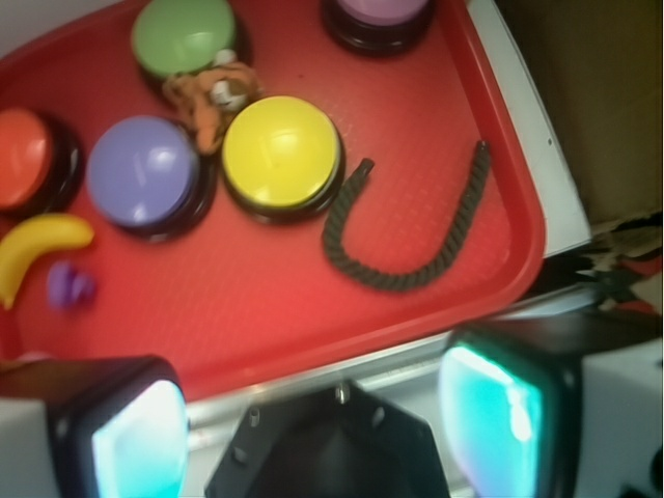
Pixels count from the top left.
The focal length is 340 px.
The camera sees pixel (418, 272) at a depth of 235 millimetres.
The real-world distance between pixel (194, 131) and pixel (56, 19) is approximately 169 millimetres.
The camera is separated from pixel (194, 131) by 235 millimetres.
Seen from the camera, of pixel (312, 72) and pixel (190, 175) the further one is pixel (312, 72).
